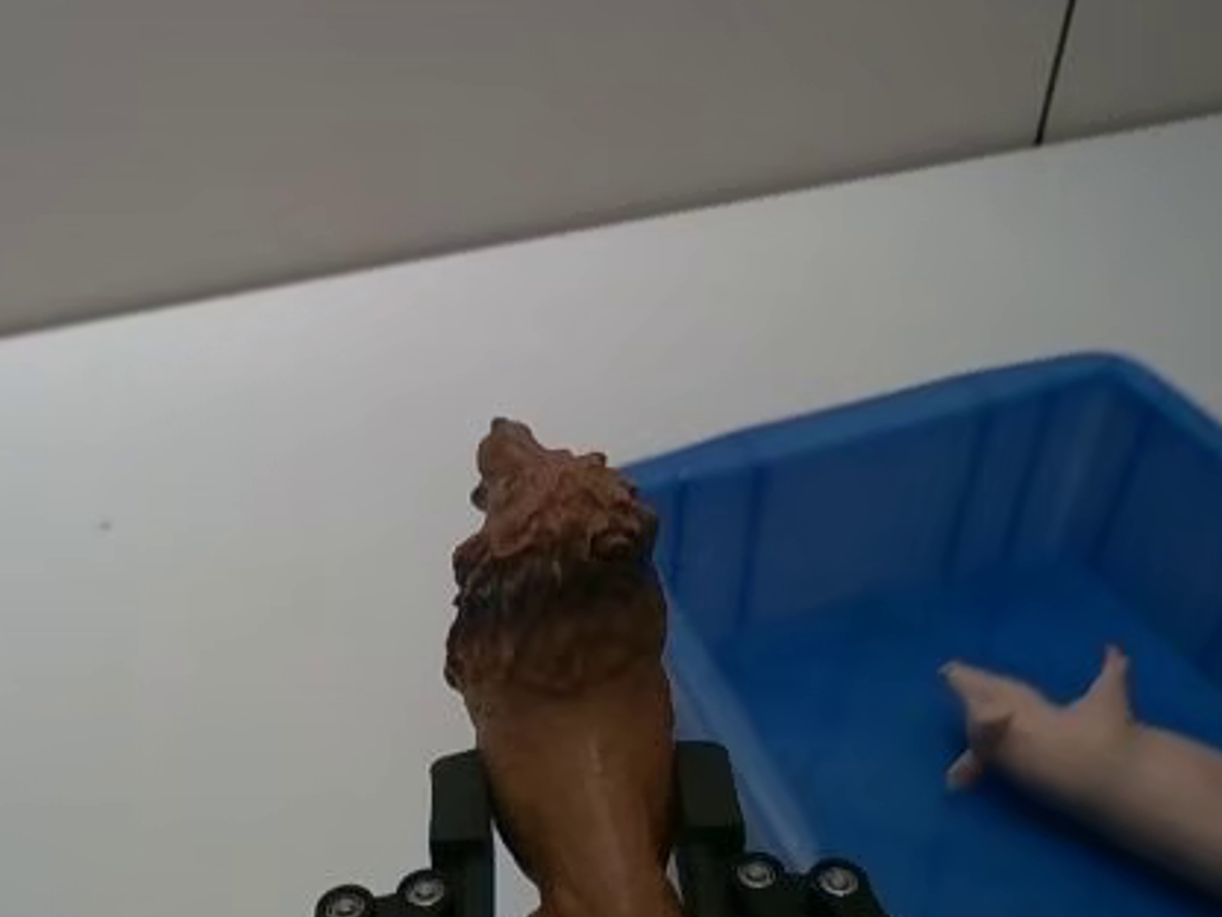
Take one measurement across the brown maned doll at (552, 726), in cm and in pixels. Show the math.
Physical size ≈ 2.9 cm
Edges: (476, 732), (672, 718)
Size in the image = sqrt((672 - 476)^2 + (732 - 718)^2) = 196 px
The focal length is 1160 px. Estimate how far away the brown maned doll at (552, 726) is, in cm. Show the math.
Depth = focal length * physical size / size in the image = 1160 * 2.9 / 196 = 17.2 cm
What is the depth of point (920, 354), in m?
0.458
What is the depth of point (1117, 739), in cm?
27.0
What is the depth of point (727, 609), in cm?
32.4
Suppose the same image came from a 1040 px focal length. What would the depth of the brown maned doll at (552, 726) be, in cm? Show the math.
Depth = focal length * physical size / size in the image = 1040 * 2.9 / 196 = 15.4 cm
